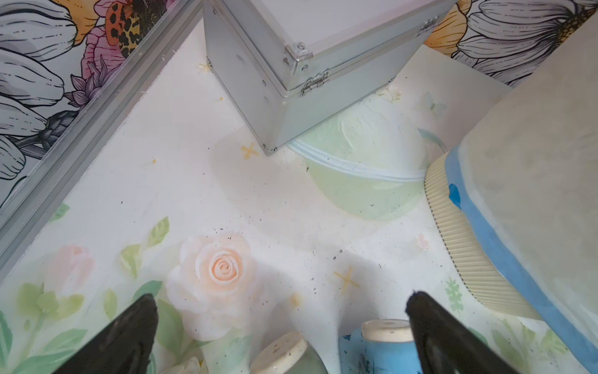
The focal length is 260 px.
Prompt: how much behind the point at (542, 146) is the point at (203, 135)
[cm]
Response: 10.5

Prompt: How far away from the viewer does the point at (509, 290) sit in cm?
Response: 29.7

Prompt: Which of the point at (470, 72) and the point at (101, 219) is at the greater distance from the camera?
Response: point at (470, 72)

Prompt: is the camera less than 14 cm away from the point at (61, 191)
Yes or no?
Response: no

